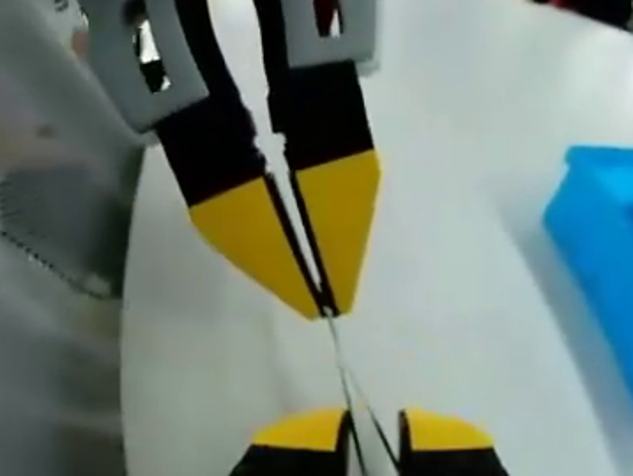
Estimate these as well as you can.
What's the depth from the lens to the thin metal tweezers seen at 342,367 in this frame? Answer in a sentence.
From the viewpoint of this photo, the thin metal tweezers seen at 342,367 are 14.9 cm away.
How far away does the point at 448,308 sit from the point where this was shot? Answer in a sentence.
The z-distance from the camera to the point at 448,308 is 16.6 cm.
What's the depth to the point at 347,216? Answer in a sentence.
Measured from the camera, the point at 347,216 is 9.3 cm away.
